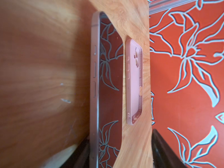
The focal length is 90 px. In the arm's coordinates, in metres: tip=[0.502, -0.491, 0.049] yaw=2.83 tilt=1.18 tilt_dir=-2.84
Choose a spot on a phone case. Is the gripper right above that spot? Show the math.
Phone case: pixel (133, 87)
Going straight down, the gripper lands at: (99, 130)
Offset right in the image: about 0.099 m
Offset up in the image: about 0.049 m
Image right, in the arm's axes = (cos(yaw), sin(yaw)) = (cos(2.83), sin(2.83)) = (-0.952, 0.307)
Image up, in the arm's axes = (-sin(yaw), cos(yaw)) = (-0.307, -0.952)
Move = offset right * image right + offset up * image up = 0.099 * (-0.952, 0.307) + 0.049 * (-0.307, -0.952) = (-0.109, -0.016) m
New position = tip + move = (0.502, -0.491) + (-0.109, -0.016) = (0.393, -0.507) m
Length of the move = sqrt((-0.109)^2 + (-0.016)^2) = 0.110 m
Lined up (within 0.02 m)? 0.110 >= 0.02, so no
